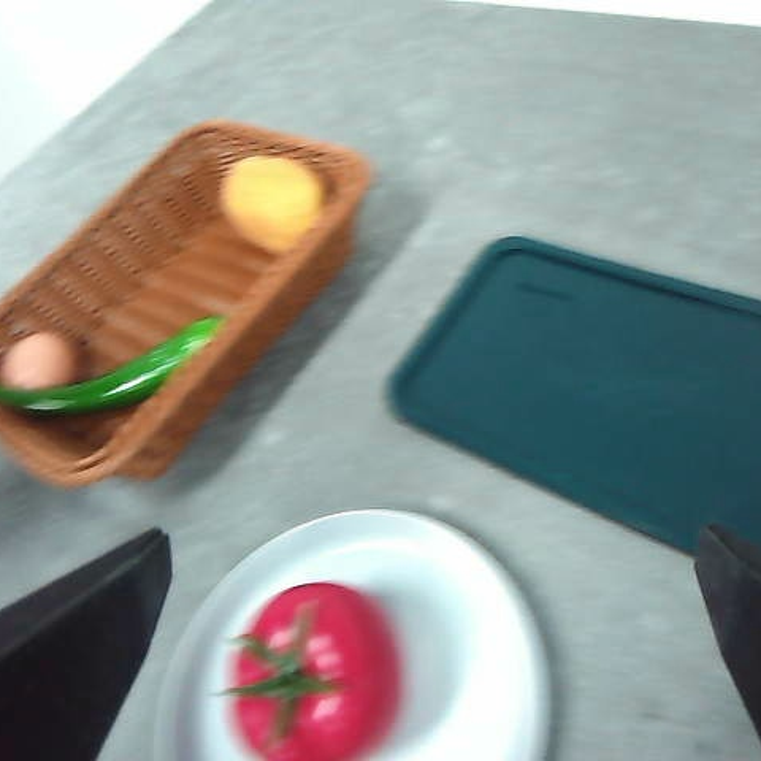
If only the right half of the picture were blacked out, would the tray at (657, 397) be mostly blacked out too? Yes.
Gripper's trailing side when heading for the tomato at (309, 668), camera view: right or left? Right.
